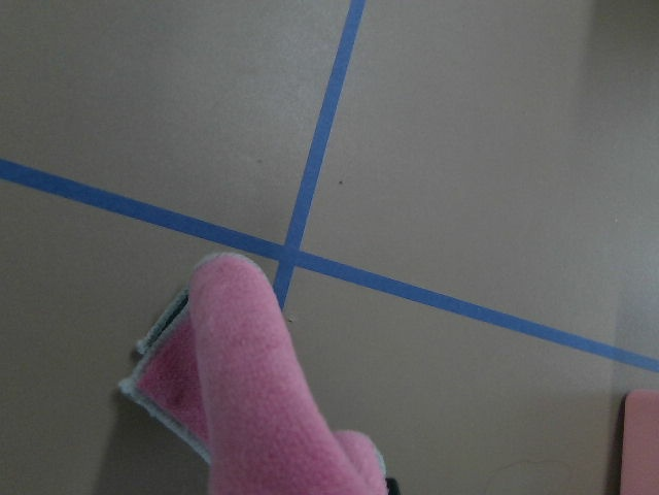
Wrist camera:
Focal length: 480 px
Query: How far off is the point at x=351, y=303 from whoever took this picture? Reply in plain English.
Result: That's 30 cm.
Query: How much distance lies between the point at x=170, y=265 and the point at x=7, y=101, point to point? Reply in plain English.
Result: I'd say 12 cm.
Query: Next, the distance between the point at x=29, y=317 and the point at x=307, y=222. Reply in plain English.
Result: My estimate is 16 cm.
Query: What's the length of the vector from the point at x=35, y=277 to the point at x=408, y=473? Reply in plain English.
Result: About 25 cm.
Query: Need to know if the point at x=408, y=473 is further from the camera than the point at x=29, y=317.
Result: Yes.
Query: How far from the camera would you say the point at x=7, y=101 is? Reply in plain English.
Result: 25 cm, roughly.
